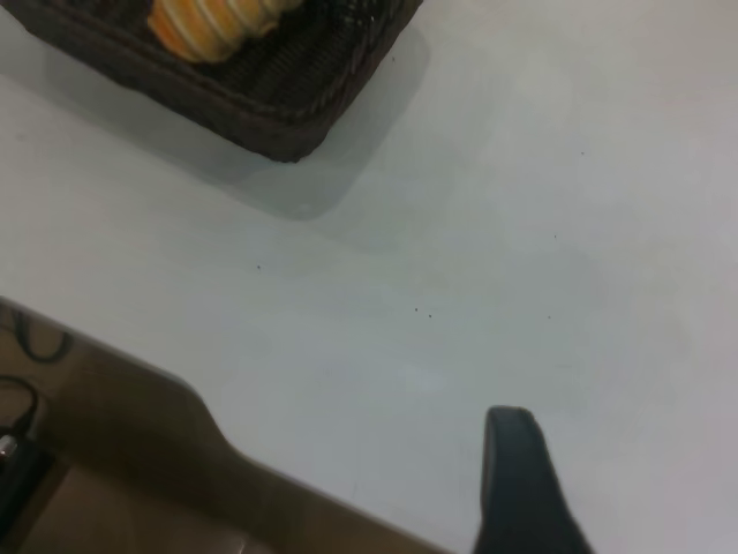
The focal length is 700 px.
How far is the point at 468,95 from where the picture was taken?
1.714ft

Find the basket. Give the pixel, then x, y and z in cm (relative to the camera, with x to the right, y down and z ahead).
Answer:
(276, 117), at (-4.7, -9.1, 38.4)

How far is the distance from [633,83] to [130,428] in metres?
1.04

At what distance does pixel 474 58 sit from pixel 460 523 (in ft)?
1.11

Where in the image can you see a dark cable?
(24, 345)

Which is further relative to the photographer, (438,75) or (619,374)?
(438,75)

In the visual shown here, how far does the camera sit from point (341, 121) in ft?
1.65

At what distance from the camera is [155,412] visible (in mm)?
1278

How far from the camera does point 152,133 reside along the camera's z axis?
1.600ft

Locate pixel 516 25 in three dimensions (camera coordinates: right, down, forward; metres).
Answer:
(0.120, -0.201, 0.553)

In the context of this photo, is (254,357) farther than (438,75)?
No

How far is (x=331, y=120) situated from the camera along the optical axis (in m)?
0.39

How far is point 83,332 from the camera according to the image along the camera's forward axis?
0.43 m

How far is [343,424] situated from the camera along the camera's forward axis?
41.6 cm

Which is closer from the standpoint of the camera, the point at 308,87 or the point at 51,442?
the point at 308,87

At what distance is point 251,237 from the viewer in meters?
0.46

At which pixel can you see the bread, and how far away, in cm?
(213, 23), 46.9 cm

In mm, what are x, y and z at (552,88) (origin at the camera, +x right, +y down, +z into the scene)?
(143, -146, 530)

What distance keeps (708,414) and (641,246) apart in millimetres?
117

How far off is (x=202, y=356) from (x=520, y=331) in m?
0.20
